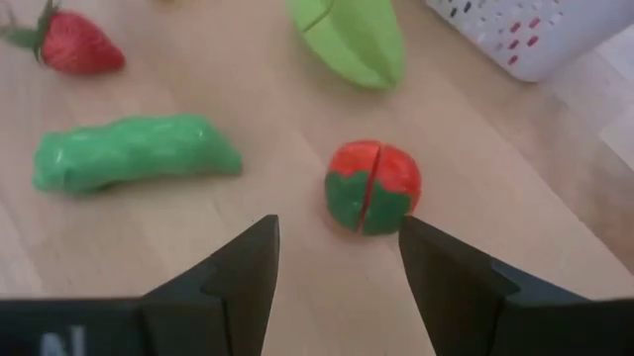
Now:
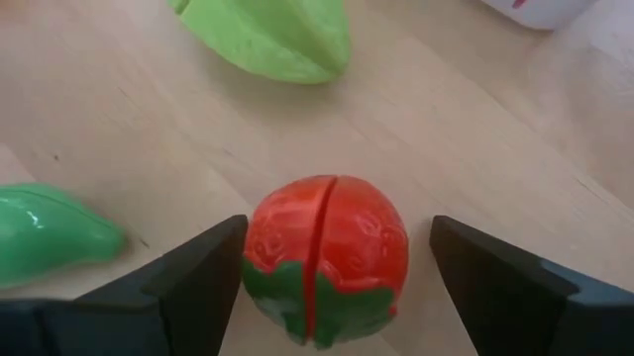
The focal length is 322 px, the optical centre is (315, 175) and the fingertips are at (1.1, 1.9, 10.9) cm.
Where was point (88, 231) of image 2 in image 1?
[225, 151]
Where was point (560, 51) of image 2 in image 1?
[538, 99]
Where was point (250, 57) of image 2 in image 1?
[343, 66]
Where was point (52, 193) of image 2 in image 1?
[205, 124]
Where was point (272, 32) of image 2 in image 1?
[358, 52]
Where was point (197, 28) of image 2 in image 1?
[314, 42]
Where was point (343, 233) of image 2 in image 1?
[390, 166]
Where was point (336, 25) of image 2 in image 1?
[396, 54]
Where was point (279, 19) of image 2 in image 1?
[365, 45]
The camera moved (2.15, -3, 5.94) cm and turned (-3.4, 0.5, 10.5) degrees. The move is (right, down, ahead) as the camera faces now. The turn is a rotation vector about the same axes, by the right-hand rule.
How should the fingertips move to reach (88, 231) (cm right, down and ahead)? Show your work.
Same point in image 1: (225, 151)
Lens distortion: small
With the camera's turn undone = (225, 151) rotated by (3.4, -0.5, -10.5) degrees = (217, 149)
Disparity in x = 217 − 88 = 129 px
Pixels from centre = 217 − 315 = -98 px
Depth = (focal length × move right − pixels from centre × move ahead) ÷ disparity = (322 × 2.15 − (-98) × 5.94) ÷ 129 = (692.3 − (-582.12)) ÷ 129 = 1274.42 ÷ 129 = 9.9 cm
Right of the camera = (x − centre x) × depth ÷ focal length = (88 − 315) × 9.9 ÷ 322 = -7.0 cm
Down from the camera = (y − centre y) × depth ÷ focal length = (231 − 175) × 9.9 ÷ 322 = 1.7 cm
Offset = (right, down, depth) − fingertips = (-7.0, 1.7, 9.9) − (1.1, 1.9, 10.9) = (-8.1, -0.2, -1.0) cm
Between the fingers? no
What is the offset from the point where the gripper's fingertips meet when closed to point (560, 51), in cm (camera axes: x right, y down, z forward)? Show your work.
Same point in image 1: (538, 99)
Lens distortion: small
With the camera's turn undone = (538, 99) rotated by (3.4, -0.5, -10.5) degrees = (519, 39)
Disparity in x = 519 − 560 = -41 px
Pixels from centre = 519 − 315 = 204 px
Depth = (focal length × move right − pixels from centre × move ahead) ÷ disparity = (322 × 2.15 − 204 × 5.94) ÷ (-41) = (692.3 − 1211.76) ÷ (-41) = -519.46 ÷ (-41) = 12.7 cm
Right of the camera = (x − centre x) × depth ÷ focal length = (560 − 315) × 12.7 ÷ 322 = 9.7 cm
Down from the camera = (y − centre y) × depth ÷ focal length = (51 − 175) × 12.7 ÷ 322 = -4.9 cm
Offset = (right, down, depth) − fingertips = (9.7, -4.9, 12.7) − (1.1, 1.9, 10.9) = (8.6, -6.8, 1.8) cm
Between the fingers? no
